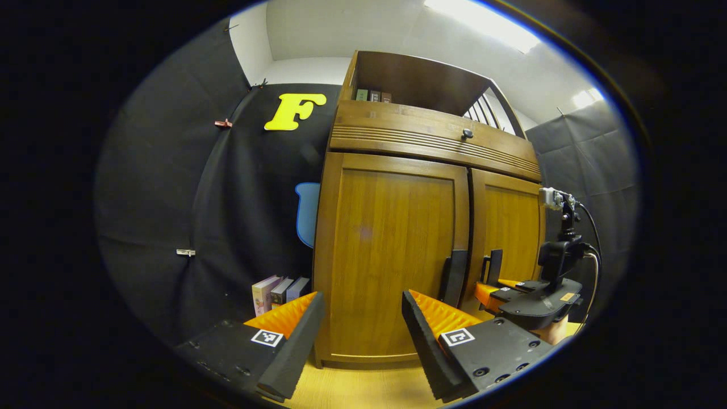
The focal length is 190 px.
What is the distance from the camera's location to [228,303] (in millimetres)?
591

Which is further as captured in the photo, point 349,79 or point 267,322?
point 349,79

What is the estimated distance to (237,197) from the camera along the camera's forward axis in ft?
2.23

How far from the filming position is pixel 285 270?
683mm

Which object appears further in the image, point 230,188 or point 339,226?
point 230,188

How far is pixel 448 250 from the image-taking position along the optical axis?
30.7 centimetres

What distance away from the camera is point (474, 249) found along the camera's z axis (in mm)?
301

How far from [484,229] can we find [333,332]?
387 mm

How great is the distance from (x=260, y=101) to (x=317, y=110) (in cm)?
38.1

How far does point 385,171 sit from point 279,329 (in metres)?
0.30

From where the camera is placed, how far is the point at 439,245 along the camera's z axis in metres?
0.31

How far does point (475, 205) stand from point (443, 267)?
152 millimetres

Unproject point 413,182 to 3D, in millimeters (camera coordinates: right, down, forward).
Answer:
(96, -54, 321)

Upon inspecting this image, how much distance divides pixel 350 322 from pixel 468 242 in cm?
29.1

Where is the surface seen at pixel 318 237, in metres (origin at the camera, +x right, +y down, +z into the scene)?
(-0.071, 0.056, 0.296)

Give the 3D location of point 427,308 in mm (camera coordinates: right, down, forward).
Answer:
(49, 85, 109)

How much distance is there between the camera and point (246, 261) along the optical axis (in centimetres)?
65.5

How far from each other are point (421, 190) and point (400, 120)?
0.18 m

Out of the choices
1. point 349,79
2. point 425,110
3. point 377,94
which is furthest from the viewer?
point 377,94

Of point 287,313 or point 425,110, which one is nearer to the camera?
point 287,313

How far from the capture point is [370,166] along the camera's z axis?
31.9 cm

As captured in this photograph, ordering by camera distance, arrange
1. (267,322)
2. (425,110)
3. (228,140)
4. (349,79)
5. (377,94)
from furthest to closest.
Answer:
(228,140), (377,94), (349,79), (425,110), (267,322)

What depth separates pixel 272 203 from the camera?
0.71 metres
